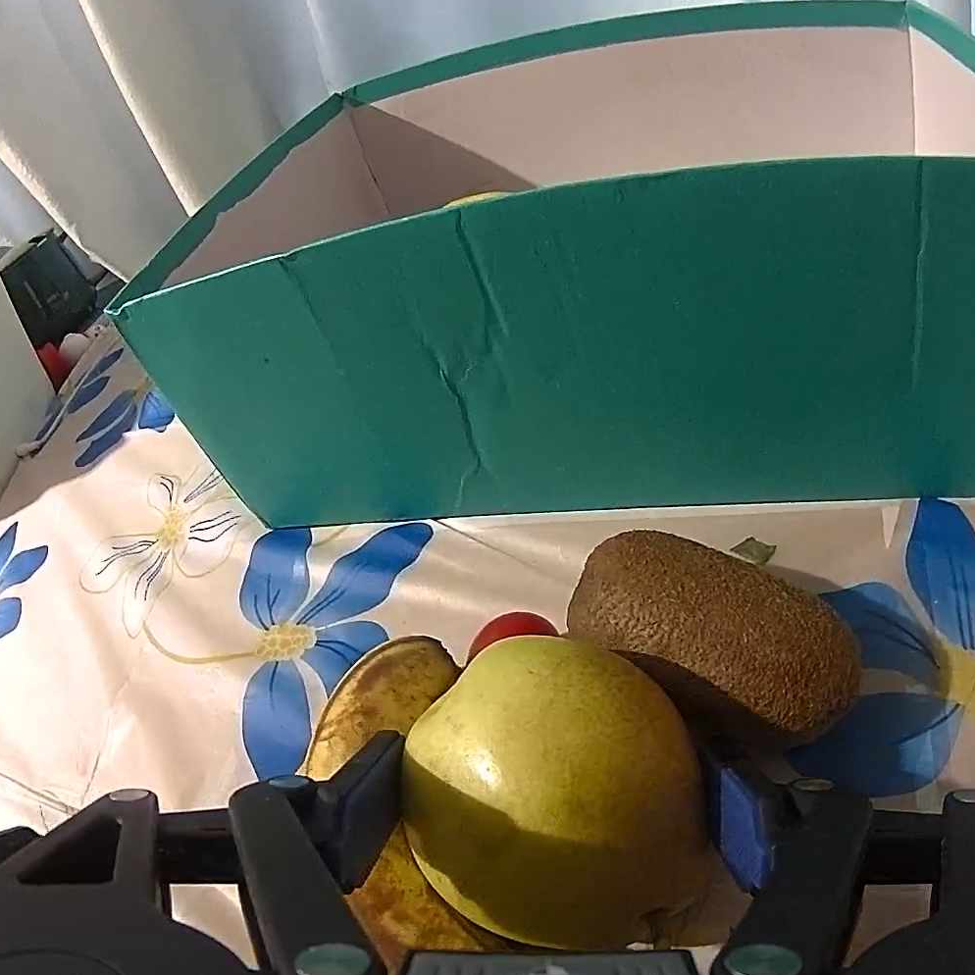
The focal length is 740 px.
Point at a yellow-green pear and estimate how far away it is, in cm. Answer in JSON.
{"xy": [552, 788], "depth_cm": 10.8}
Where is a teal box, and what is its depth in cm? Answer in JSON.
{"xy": [782, 252], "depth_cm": 14.8}
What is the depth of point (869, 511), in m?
0.206
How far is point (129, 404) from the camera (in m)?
0.391
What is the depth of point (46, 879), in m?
0.064
